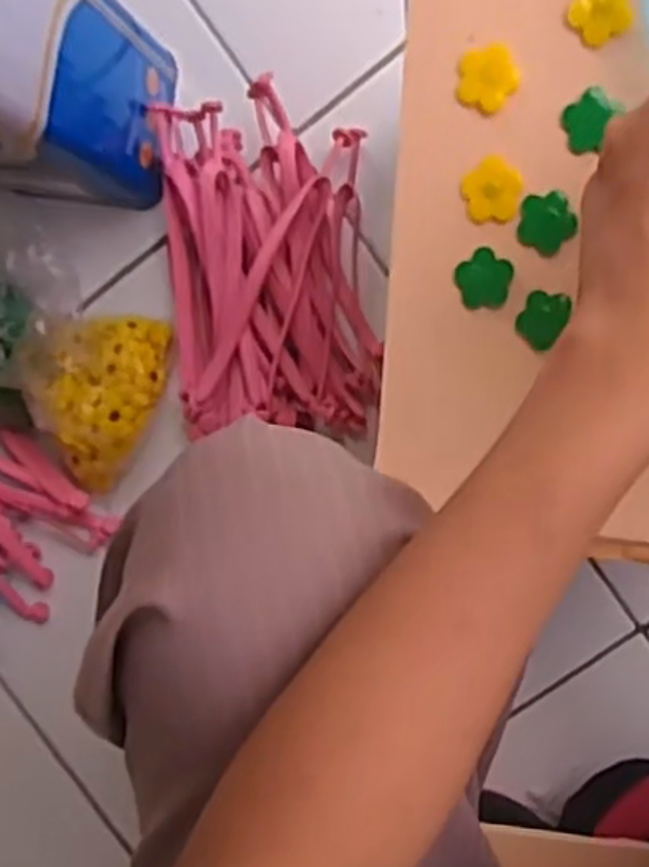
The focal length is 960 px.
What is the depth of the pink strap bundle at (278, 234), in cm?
61.8
